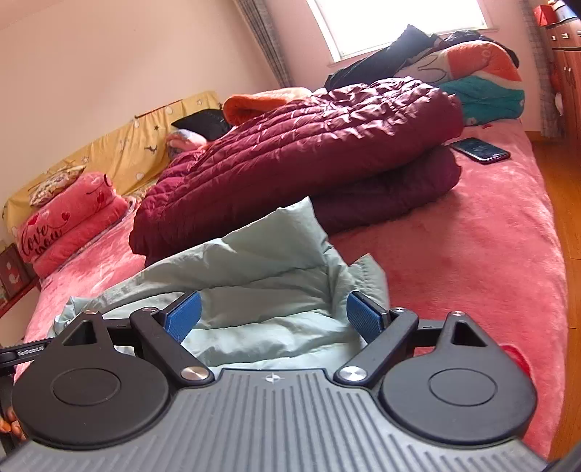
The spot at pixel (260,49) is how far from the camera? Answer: 206.7 cm.
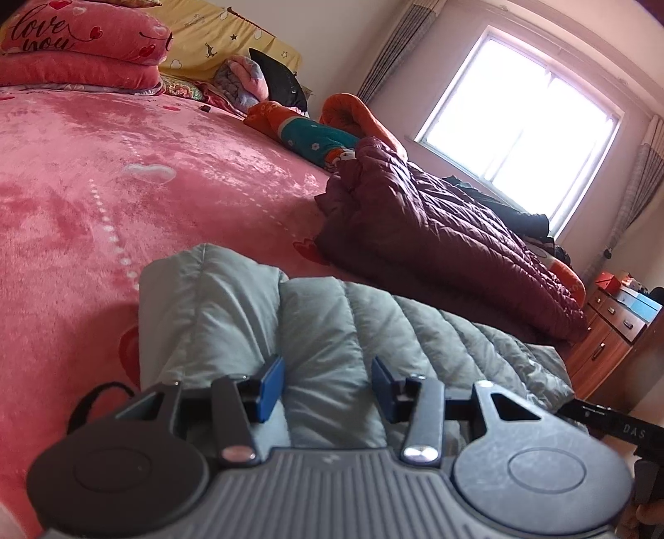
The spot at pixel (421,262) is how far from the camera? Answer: 34.4 cm.
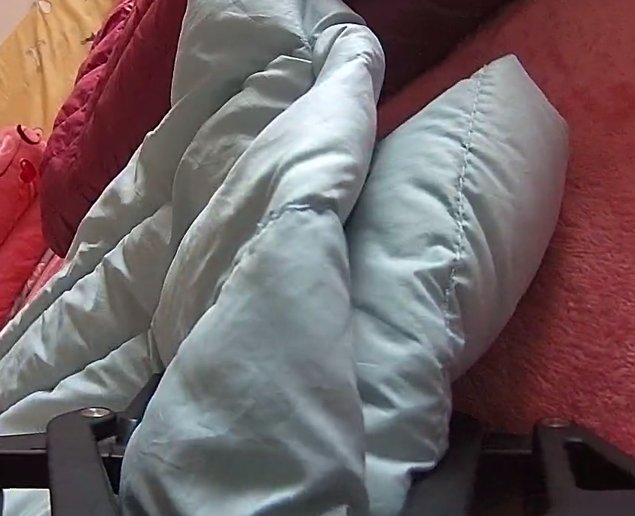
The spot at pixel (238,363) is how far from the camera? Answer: 7.8 cm.
